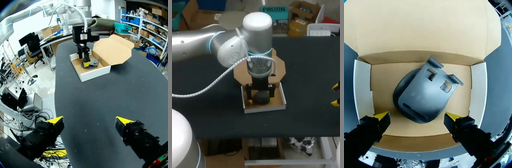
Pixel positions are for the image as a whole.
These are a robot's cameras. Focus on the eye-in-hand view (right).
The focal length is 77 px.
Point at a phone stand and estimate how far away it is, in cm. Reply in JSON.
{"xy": [422, 96], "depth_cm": 9.7}
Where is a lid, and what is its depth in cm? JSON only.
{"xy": [421, 29], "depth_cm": 6.4}
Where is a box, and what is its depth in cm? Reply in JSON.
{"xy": [363, 88], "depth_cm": 9.9}
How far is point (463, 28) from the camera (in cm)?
5.9
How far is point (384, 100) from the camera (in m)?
0.12
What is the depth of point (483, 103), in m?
0.09
